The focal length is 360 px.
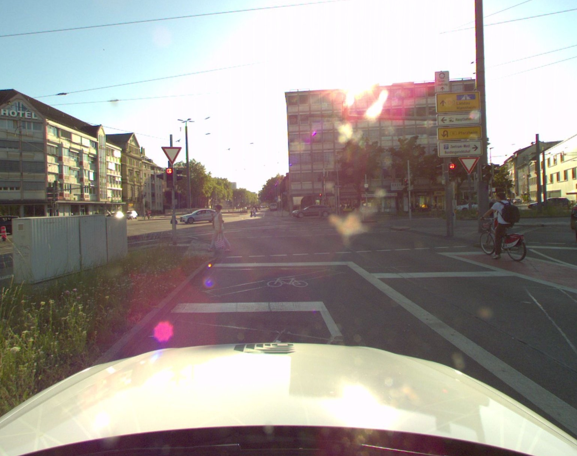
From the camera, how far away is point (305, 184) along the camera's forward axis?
58198mm

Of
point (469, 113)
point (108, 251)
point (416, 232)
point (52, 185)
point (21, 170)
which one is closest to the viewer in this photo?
point (108, 251)

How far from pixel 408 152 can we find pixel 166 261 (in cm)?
4821

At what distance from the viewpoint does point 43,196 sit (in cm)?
5306

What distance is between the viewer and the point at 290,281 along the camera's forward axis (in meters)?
7.34

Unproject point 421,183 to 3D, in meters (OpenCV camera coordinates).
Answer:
(20.37, -6.81, 57.69)

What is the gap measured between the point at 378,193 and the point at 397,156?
265 inches

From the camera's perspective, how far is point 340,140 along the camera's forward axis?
6248cm

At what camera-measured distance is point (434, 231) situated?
1842 centimetres

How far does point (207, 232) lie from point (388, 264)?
565 inches

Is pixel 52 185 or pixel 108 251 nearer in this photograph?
pixel 108 251

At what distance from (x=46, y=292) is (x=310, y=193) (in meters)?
54.0

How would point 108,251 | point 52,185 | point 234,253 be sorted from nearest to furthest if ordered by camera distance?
point 108,251, point 234,253, point 52,185

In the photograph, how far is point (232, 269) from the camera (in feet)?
28.9

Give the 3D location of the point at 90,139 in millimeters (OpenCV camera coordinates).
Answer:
(-38765, -17074, 67046)

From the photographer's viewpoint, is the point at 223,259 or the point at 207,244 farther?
the point at 207,244

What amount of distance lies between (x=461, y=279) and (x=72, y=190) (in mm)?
69185

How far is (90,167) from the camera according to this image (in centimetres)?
6805

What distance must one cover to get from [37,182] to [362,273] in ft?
197

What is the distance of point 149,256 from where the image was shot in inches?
274

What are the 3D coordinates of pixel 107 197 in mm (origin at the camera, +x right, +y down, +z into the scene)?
(-38553, -6350, 74021)

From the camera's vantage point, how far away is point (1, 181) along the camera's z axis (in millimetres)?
49189

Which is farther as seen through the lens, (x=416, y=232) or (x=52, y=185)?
(x=52, y=185)
